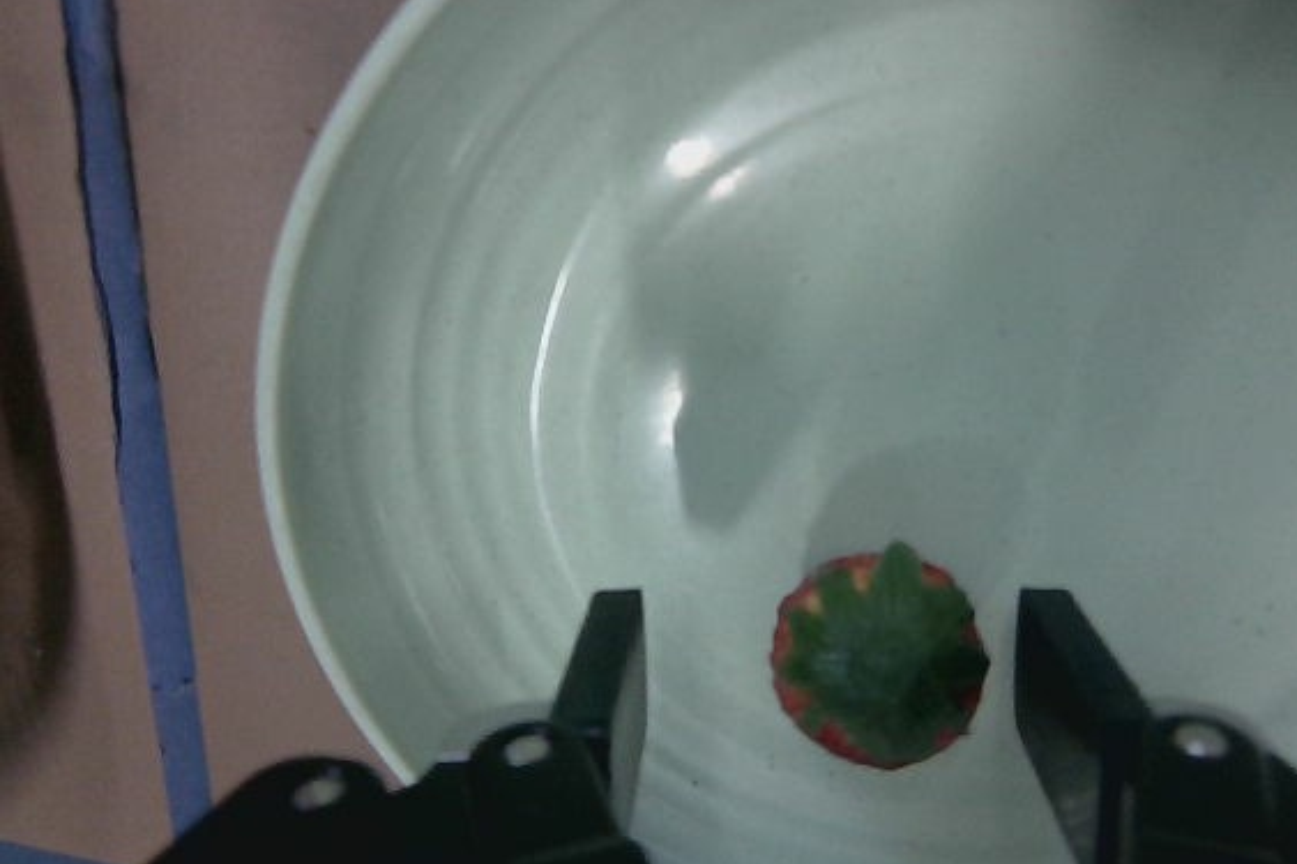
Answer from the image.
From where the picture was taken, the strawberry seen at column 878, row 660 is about 5.9 in away.
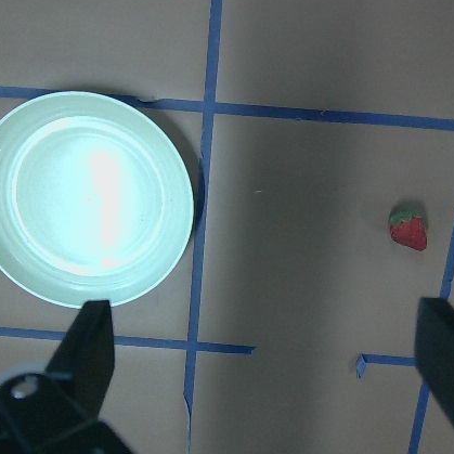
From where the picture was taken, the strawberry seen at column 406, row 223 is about 17.3 in away.
